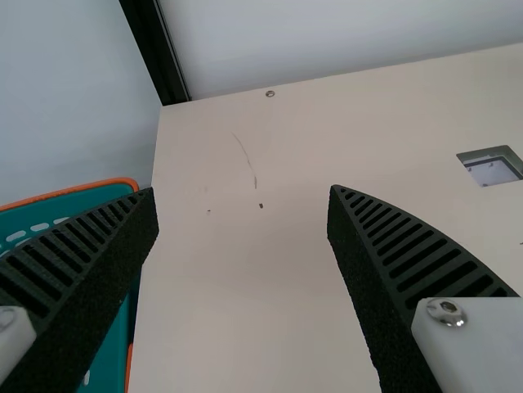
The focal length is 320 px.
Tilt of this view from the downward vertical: 39 deg
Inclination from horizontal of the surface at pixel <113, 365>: 14 deg
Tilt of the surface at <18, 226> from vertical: 6 deg
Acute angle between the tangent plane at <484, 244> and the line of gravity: 90 deg
